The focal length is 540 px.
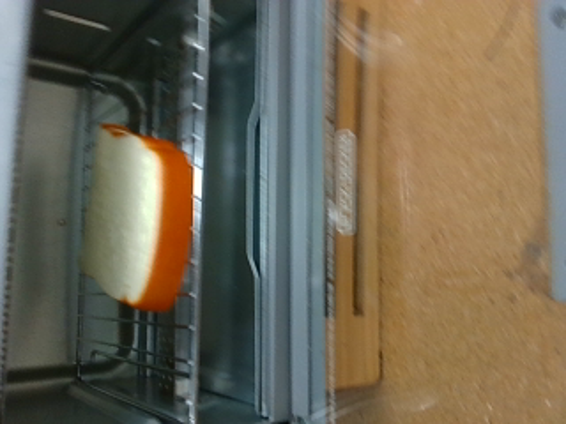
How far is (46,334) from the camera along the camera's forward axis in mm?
460

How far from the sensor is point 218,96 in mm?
429

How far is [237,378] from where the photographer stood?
1.226 ft

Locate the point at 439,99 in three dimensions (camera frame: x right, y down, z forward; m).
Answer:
(0.092, -0.070, 0.340)

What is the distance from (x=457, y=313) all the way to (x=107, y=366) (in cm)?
31.5

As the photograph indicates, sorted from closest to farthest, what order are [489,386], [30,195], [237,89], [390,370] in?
[489,386] < [390,370] < [237,89] < [30,195]

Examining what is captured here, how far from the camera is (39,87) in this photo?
1.586ft

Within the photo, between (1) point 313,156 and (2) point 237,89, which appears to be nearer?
(1) point 313,156

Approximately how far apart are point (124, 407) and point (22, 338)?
150 mm

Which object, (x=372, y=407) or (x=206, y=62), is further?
(x=372, y=407)

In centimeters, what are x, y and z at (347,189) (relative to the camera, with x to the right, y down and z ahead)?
(3.2, -1.2, 31.2)

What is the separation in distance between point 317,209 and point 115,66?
265mm

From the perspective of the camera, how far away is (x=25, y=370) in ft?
1.466

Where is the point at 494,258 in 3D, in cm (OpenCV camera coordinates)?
(11.1, 2.6, 30.0)

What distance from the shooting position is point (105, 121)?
1.667 feet

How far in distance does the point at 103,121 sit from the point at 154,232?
0.255 meters

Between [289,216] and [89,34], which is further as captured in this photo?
[89,34]

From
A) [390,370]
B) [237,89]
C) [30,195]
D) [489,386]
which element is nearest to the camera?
[489,386]

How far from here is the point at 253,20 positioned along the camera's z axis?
1.303ft

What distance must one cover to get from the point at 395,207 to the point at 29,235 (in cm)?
31.3

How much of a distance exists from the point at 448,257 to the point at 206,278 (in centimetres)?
18.7

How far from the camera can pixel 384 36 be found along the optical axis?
0.383 meters

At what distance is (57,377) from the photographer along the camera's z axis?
456 mm
